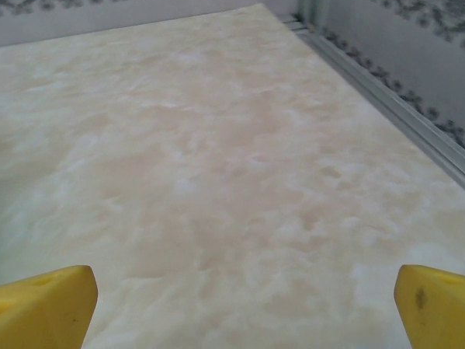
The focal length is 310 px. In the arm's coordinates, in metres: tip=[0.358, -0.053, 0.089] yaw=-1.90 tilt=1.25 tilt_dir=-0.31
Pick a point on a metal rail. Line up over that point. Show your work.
Metal rail: pixel (400, 116)
Going straight down, the gripper lands: below the image
Gap right in the image ≈ 0.166 m
Gap up in the image ≈ 0.234 m
Image right, in the arm's axes = (cos(yaw), sin(yaw)) = (cos(-1.90), sin(-1.90)) = (-0.323, -0.946)
Image up, in the arm's axes = (-sin(yaw), cos(yaw)) = (0.946, -0.323)
Move = gap right · image right + gap up · image up = 0.166 · (-0.323, -0.946) + 0.234 · (0.946, -0.323) = (0.168, -0.233) m
Goal = tip + move = (0.358, -0.053) + (0.168, -0.233) = (0.526, -0.286) m
Length of the move = √(0.168² + (-0.233)²) = 0.287 m
Lined up before the move (within 0.02 m)? 0.287 ≥ 0.02, so no
